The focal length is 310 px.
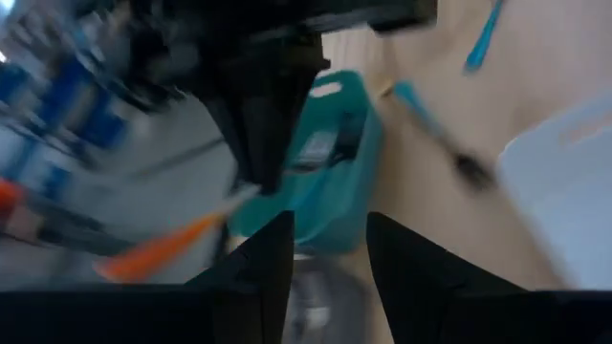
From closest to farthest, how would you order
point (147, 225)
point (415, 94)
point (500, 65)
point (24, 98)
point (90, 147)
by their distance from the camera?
point (500, 65), point (415, 94), point (147, 225), point (24, 98), point (90, 147)

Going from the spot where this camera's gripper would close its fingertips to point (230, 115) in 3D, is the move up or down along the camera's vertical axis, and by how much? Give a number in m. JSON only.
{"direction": "up", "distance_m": 0.050}

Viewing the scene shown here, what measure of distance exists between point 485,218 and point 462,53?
202 mm

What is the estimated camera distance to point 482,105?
31.2cm

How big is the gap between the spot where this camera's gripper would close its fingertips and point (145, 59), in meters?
0.146

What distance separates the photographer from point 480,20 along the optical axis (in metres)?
0.362

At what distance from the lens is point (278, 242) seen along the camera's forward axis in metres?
0.079

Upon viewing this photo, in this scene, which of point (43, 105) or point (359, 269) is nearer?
point (359, 269)

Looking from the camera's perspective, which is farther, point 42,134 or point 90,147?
point 90,147

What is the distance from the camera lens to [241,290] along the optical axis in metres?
0.055

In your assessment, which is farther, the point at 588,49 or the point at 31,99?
the point at 31,99

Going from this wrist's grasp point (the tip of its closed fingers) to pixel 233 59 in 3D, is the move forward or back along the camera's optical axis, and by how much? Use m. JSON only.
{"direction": "forward", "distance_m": 0.031}

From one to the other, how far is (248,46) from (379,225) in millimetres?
102

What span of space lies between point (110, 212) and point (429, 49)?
414.6 centimetres

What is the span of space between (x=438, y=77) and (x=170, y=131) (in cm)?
370.1

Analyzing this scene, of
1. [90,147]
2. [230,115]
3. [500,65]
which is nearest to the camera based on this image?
[230,115]

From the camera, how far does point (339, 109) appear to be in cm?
41.8

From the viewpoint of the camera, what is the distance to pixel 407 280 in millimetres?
74

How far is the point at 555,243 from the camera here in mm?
224

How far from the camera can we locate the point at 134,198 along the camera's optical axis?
3384mm

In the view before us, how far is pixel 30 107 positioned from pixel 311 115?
4.682 meters

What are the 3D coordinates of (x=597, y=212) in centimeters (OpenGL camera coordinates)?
(20.4, -2.6, -21.6)

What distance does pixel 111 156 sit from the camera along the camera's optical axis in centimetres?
458.6

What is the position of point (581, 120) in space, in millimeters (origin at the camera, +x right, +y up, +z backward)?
(166, 33, -185)

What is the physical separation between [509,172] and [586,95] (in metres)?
0.137

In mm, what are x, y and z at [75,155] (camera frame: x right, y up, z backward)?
(-3070, 262, -4043)

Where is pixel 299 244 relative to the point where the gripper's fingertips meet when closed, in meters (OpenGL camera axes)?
(-0.017, -0.042, -0.166)
